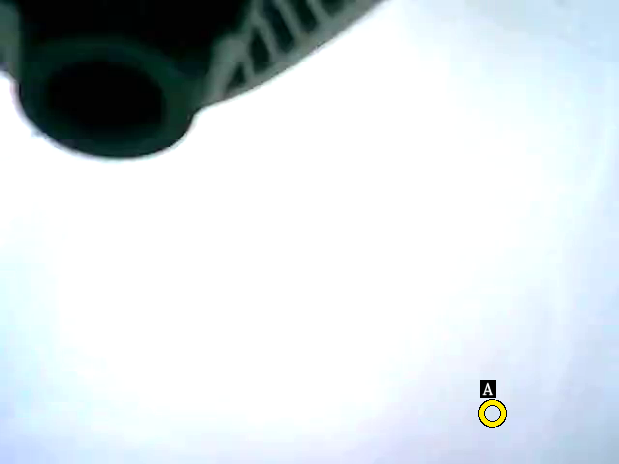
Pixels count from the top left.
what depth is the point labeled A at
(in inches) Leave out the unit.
10.7
